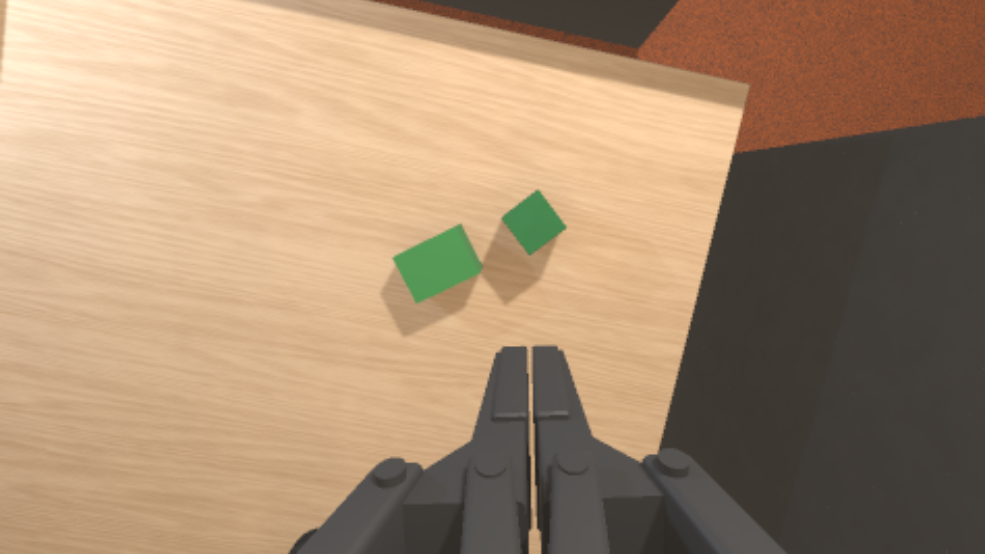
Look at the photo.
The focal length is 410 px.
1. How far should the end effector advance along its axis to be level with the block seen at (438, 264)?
30.2 cm.
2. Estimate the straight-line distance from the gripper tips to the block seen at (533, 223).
29.1 cm.
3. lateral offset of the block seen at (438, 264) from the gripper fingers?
8.8 cm left.
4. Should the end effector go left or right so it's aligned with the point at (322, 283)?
Left.
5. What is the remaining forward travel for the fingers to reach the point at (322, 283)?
33.5 cm.
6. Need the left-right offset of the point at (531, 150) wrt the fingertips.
0.6 cm right.
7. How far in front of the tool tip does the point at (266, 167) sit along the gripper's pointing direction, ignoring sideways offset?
33.9 cm.
